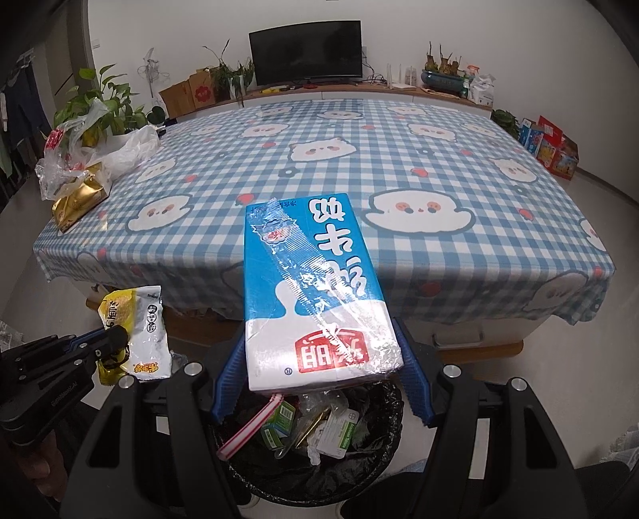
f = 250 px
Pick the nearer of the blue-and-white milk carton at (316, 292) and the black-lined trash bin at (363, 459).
blue-and-white milk carton
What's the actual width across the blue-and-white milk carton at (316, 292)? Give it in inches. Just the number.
2.5
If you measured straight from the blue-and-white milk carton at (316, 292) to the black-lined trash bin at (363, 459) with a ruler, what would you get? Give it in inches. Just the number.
13.8
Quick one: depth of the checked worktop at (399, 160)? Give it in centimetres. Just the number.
32.1
